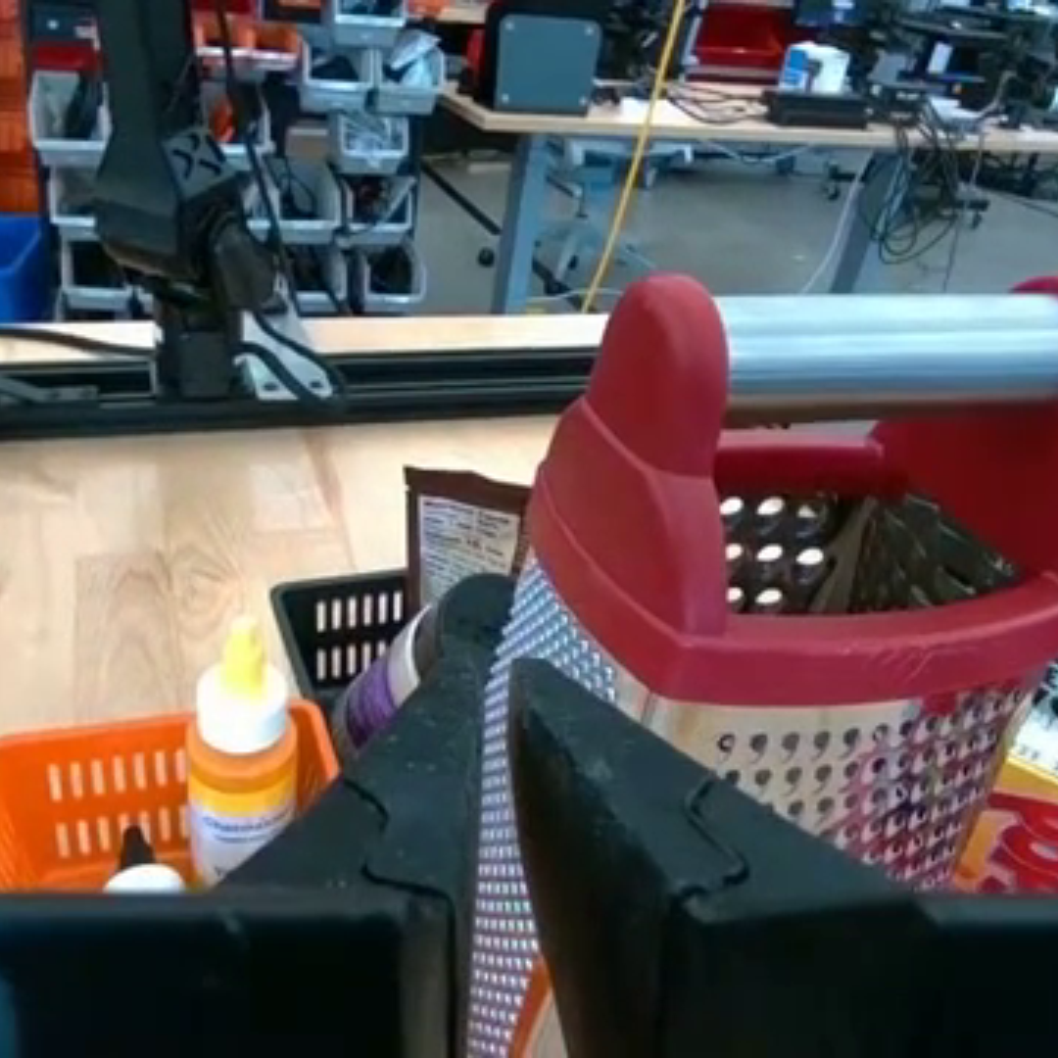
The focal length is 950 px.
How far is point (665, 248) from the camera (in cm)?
363.9
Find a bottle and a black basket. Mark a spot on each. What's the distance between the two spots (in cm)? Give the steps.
Bottle: at (245, 739), depth ≈ 28.1 cm
Black basket: at (336, 612), depth ≈ 40.8 cm
Difference across the image ≈ 3.3 cm
Depth difference = 40.8 − 28.1 = 12.7 cm
Straight-line distance = √(difference across the image² + depth difference²) = √(3.3² + 12.7²) = 13.1 cm
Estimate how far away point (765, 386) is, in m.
0.176
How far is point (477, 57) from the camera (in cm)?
207.6
